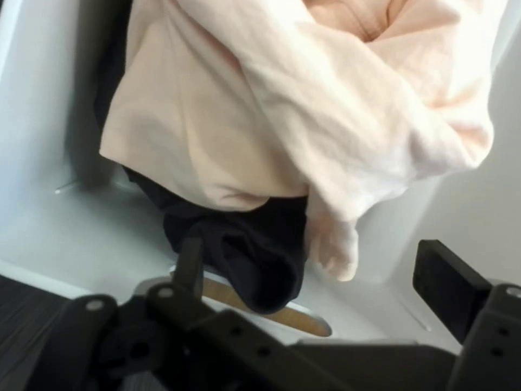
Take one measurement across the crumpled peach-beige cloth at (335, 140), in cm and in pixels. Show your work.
Actual size: about 18.6 cm
Edges: (101, 140), (493, 140)
Size in pixels = 493 - 101 = 392 px
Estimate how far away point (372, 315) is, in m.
0.281
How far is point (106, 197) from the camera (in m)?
0.276
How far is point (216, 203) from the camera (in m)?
0.192
